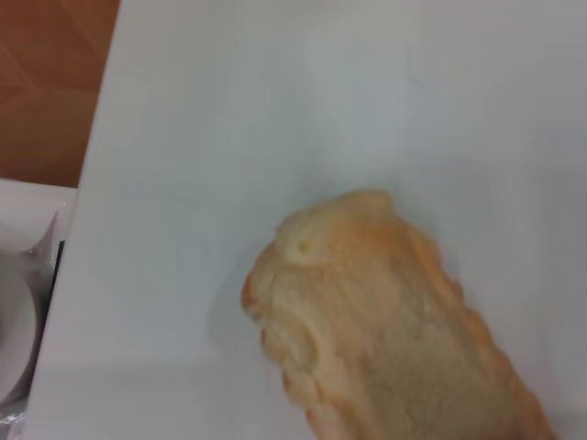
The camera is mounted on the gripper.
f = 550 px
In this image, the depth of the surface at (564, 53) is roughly nine inches.
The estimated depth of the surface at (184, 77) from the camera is eight inches.
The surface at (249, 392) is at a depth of seven inches.
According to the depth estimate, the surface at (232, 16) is eight inches from the camera.
